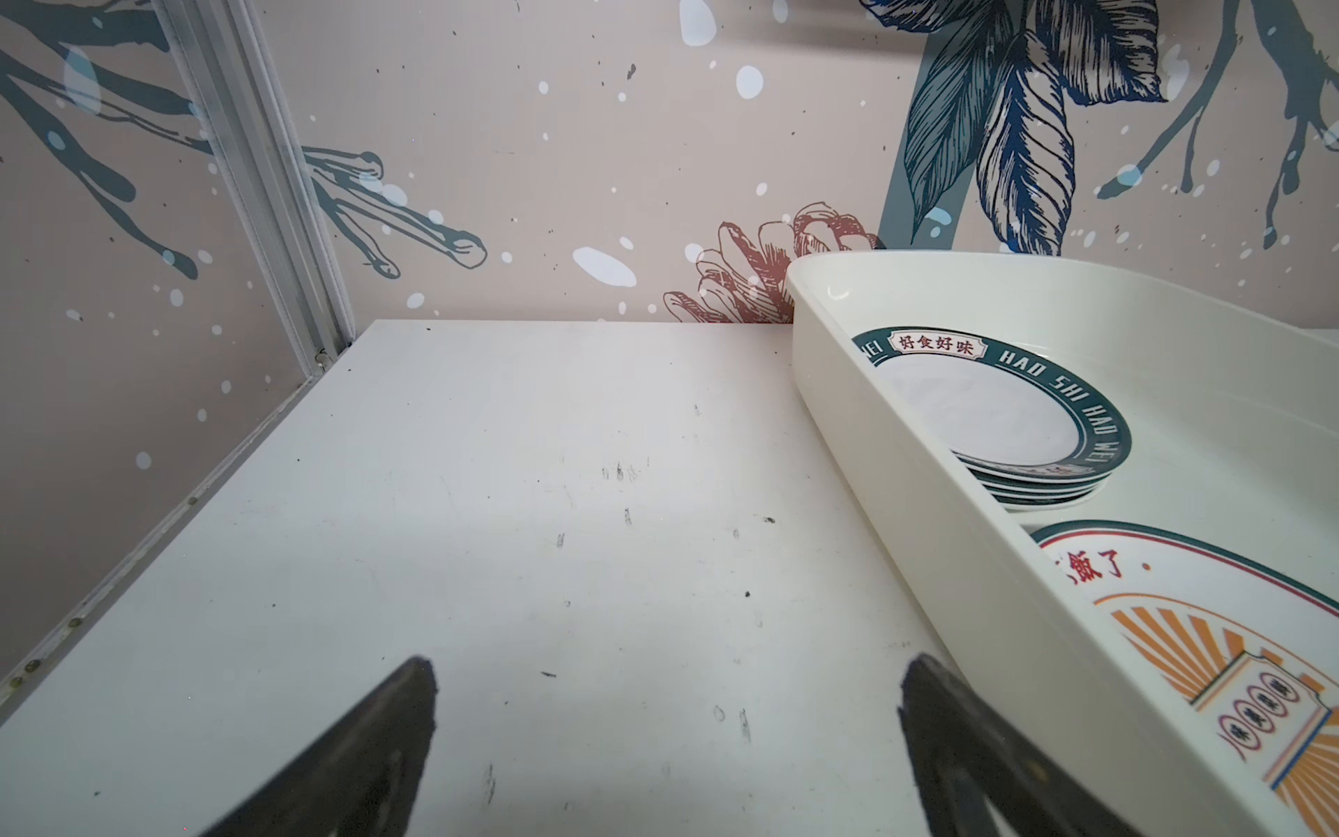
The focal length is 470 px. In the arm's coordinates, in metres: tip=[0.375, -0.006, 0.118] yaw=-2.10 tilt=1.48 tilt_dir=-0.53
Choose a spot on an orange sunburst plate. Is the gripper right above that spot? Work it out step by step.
Orange sunburst plate: at (1218, 653)
Going straight down, the gripper lands: below the picture
Offset right in the picture ≈ 0.247 m
Offset up in the picture ≈ 0.068 m
Picture right, in the arm's axes = (cos(yaw), sin(yaw)) = (cos(-2.10), sin(-2.10)) = (-0.505, -0.863)
Picture up, in the arm's axes = (-sin(yaw), cos(yaw)) = (0.863, -0.505)
Move = offset right × picture right + offset up × picture up = 0.247 × (-0.505, -0.863) + 0.068 × (0.863, -0.505) = (-0.066, -0.248) m
New position = tip + move = (0.375, -0.006) + (-0.066, -0.248) = (0.309, -0.254) m
Length of the move = √((-0.066)² + (-0.248)²) = 0.257 m
Lined up (within 0.02 m)? 0.257 ≥ 0.02, so no
